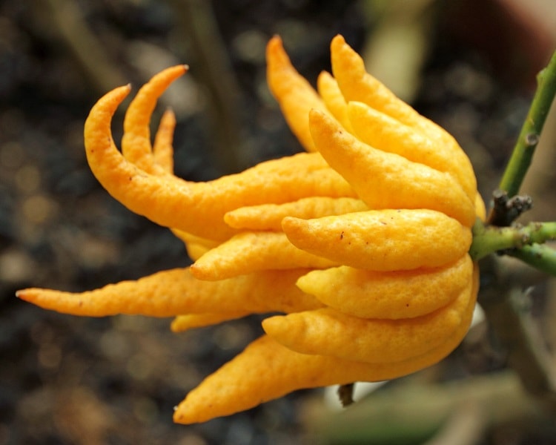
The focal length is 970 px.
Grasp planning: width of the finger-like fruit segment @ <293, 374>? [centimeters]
Close to 2.0 cm.
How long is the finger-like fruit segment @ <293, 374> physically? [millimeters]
Maybe 105 mm.
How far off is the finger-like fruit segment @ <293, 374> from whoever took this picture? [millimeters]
It's about 339 mm away.
